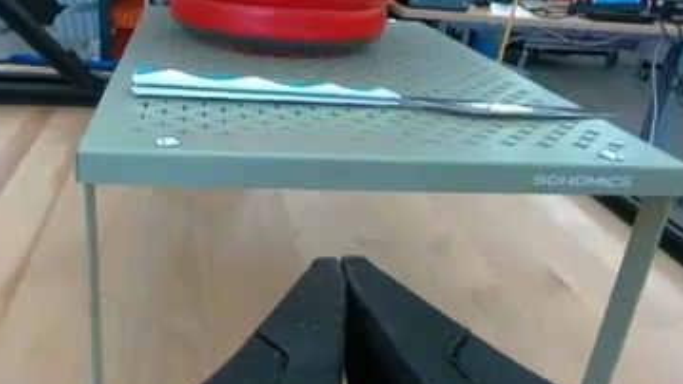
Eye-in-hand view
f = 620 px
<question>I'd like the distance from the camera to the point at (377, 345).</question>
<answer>3.1 inches</answer>
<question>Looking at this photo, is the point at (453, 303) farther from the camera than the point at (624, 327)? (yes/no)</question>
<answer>yes</answer>
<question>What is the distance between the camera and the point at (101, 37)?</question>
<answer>100.7 inches</answer>
